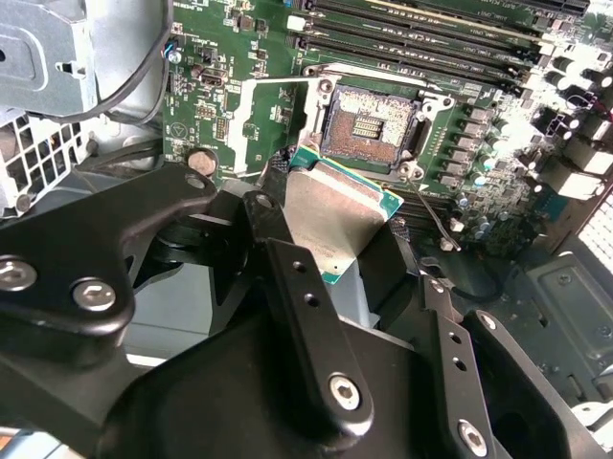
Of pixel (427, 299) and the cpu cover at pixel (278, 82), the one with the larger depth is the cpu cover at pixel (278, 82).
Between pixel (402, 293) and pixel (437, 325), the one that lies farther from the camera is pixel (402, 293).
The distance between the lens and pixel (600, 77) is 9.3 inches.
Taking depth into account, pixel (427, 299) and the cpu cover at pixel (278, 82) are 7.5 inches apart.
